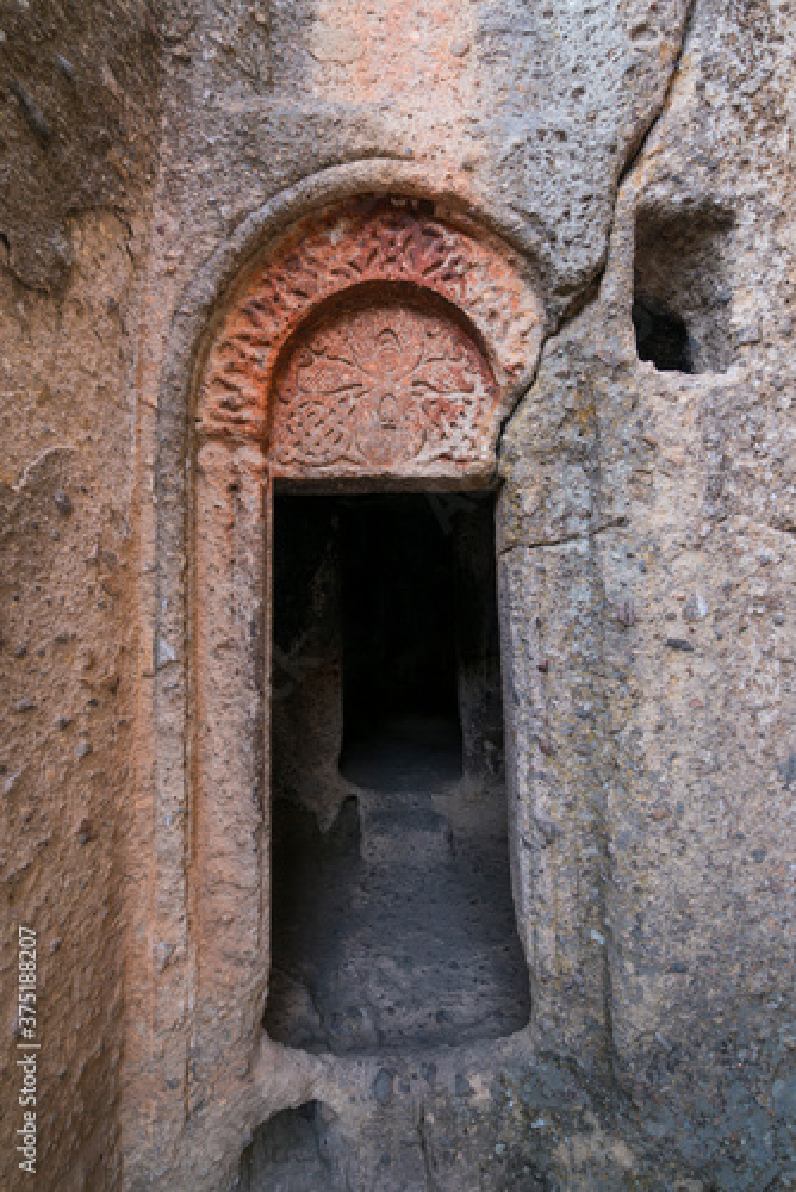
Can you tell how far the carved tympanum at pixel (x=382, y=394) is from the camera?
about 7.3 ft

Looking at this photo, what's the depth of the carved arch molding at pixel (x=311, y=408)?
about 7.3 ft

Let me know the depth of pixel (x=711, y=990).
about 6.2 ft

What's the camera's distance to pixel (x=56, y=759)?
about 5.6 ft

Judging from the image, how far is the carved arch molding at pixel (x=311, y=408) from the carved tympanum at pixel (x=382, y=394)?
about 0.8 ft

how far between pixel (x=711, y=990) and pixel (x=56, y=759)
about 6.0 ft

